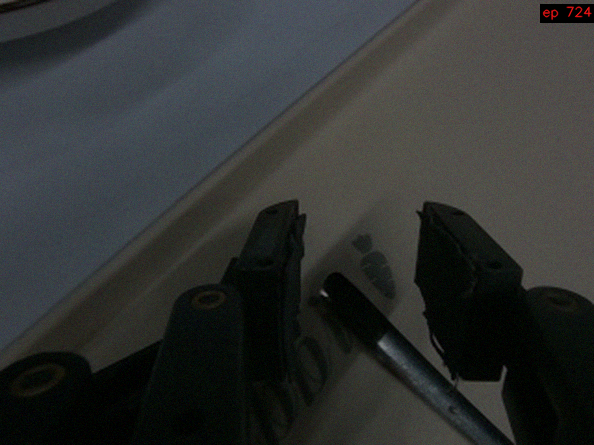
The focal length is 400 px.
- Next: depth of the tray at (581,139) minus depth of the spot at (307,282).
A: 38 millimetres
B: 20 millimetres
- A
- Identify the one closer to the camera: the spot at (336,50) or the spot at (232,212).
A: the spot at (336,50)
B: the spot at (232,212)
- B
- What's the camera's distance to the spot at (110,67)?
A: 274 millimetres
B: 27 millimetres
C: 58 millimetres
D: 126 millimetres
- D
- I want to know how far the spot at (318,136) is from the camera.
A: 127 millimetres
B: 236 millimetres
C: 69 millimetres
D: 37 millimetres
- A
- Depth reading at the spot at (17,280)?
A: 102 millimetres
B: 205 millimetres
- A
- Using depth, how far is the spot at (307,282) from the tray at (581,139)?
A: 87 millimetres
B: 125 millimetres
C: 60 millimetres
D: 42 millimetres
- B
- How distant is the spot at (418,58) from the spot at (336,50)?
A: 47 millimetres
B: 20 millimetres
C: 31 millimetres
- C
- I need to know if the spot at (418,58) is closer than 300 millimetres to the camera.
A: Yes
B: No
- A
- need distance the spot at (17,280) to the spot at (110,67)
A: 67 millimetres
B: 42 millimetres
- A
